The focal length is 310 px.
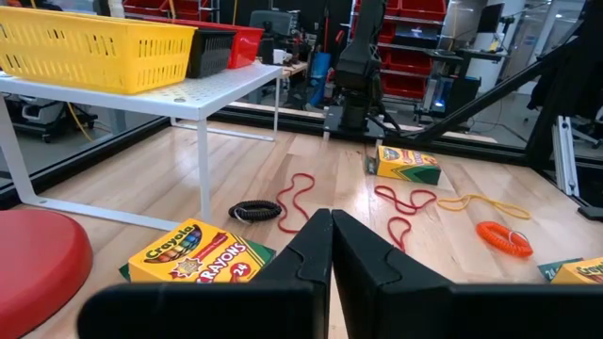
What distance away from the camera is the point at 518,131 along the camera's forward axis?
3573mm

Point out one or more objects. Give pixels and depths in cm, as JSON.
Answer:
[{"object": "crayon box", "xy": [192, 253], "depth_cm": 25.3}]

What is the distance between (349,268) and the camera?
0.260 ft

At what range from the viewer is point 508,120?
3.657 m

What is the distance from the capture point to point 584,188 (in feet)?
1.834

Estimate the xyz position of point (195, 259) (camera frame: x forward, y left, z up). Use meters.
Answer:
(0.246, 0.088, -0.071)

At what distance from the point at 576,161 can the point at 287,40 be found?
6.511 ft

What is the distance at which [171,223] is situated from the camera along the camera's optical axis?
32.5 cm

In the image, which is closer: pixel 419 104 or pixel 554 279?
pixel 554 279

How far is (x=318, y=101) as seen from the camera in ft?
10.657

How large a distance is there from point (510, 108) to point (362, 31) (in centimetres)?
400.2

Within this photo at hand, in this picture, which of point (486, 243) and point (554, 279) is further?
point (486, 243)

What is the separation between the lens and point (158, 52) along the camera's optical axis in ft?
0.926

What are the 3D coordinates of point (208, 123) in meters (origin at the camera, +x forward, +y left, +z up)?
(0.645, 0.202, 0.102)

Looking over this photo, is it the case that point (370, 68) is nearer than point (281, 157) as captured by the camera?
No

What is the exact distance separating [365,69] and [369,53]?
3.2 cm

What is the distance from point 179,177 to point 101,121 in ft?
9.235

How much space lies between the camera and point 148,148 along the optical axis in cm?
49.9
